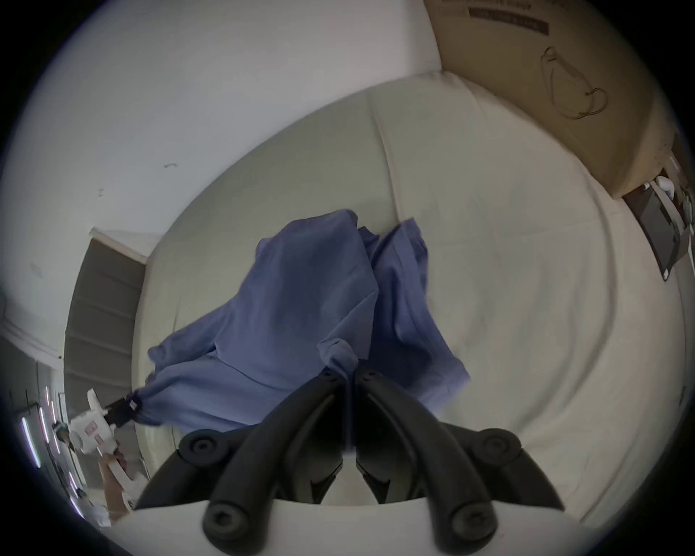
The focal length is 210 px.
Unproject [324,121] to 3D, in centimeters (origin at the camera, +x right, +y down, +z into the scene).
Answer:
(-5.7, -38.3, 40.5)

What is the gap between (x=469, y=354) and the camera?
6.12 inches

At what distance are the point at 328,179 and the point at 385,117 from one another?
0.194 m

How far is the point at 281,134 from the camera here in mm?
472

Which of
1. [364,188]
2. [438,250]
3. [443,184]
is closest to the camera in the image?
[438,250]

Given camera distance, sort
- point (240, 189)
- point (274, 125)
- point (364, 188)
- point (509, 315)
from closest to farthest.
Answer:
point (509, 315), point (364, 188), point (240, 189), point (274, 125)

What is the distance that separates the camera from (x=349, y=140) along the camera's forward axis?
0.327 m

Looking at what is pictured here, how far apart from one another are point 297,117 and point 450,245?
0.582 metres

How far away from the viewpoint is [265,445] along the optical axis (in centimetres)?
4.4

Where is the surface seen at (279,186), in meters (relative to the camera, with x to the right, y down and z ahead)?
(-0.130, -0.175, 0.354)

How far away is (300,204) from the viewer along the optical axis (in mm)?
306

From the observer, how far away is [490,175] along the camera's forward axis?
20.2 cm

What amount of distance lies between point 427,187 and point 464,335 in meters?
0.179

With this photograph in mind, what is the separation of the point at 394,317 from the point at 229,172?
64.5 centimetres

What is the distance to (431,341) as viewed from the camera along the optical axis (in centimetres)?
16.7

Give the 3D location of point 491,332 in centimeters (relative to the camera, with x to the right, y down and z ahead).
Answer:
(13.1, 4.9, 15.4)

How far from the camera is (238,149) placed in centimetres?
51.4

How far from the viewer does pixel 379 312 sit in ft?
0.620

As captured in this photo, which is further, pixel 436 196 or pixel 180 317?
pixel 180 317

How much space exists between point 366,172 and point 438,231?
146 mm

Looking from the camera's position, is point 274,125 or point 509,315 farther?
point 274,125

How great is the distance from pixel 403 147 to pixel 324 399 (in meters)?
0.333

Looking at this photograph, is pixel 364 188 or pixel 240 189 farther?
pixel 240 189
